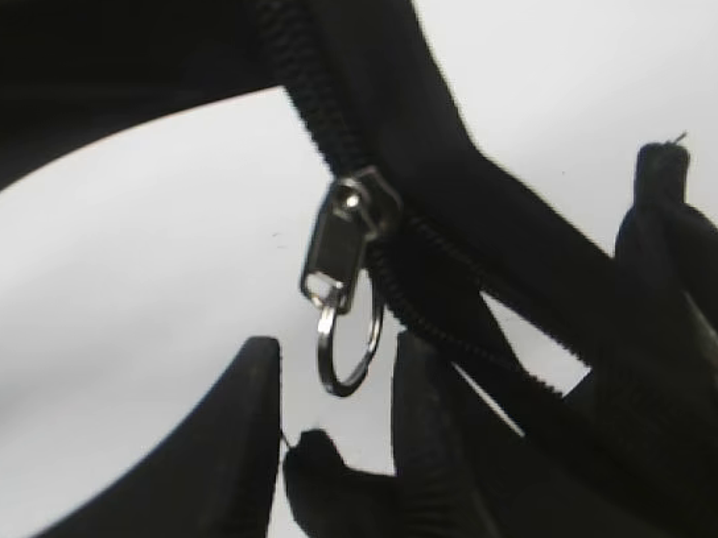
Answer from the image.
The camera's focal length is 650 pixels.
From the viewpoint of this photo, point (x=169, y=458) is 7.9 centimetres away.
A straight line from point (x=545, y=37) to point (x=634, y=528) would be 38.7 centimetres long.
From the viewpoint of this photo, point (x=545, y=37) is 40.2 centimetres away.
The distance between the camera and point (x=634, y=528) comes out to 6.6 centimetres.
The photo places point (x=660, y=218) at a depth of 13.8 centimetres.
